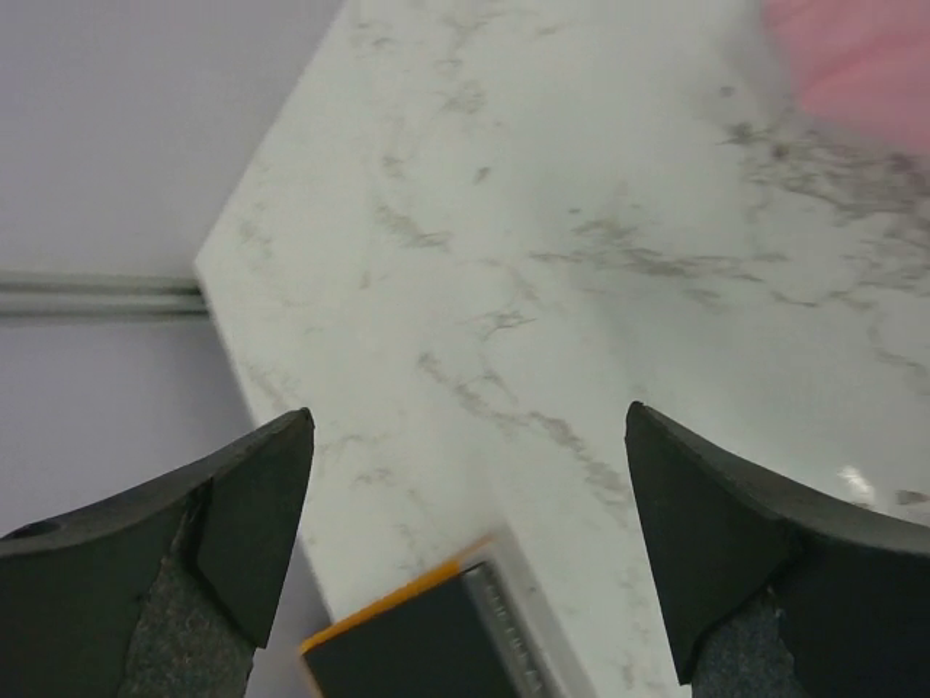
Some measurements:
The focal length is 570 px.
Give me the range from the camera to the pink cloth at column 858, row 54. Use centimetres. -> Depth: 20.3 centimeters.
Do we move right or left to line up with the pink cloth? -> Should be right.
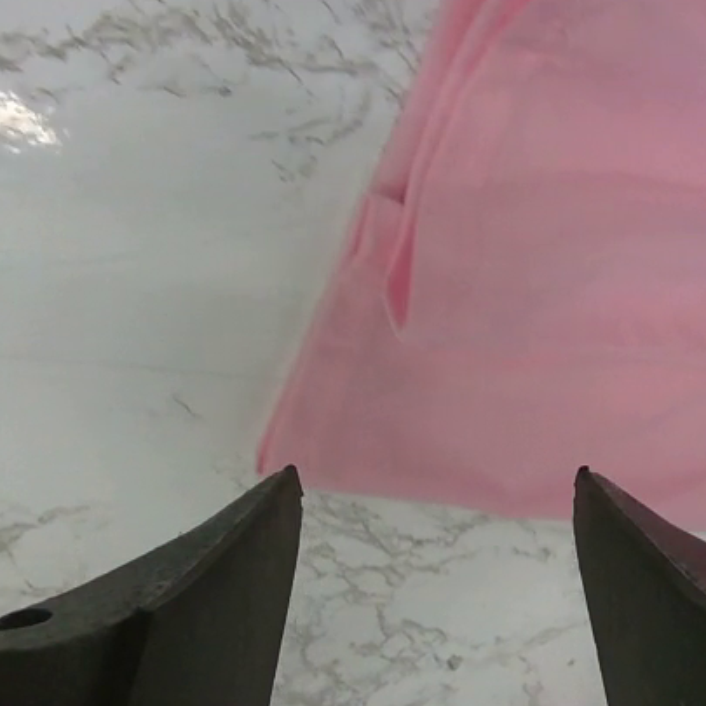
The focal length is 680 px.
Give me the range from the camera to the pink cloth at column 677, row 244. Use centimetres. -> Depth: 25.2 centimeters.
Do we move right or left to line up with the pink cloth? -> Should be right.
